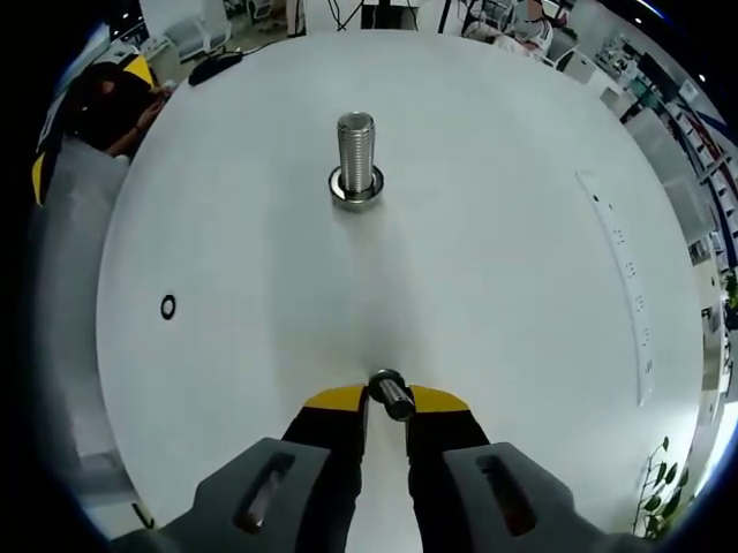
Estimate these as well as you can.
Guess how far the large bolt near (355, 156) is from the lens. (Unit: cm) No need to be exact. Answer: The depth is 12 cm.
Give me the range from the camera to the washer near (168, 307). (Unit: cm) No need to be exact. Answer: The camera is 13 cm from the washer near (168, 307).
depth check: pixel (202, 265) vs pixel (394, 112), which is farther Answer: Pixel (394, 112) is the more distant one.
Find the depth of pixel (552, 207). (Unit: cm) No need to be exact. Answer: I'd say 17 cm.
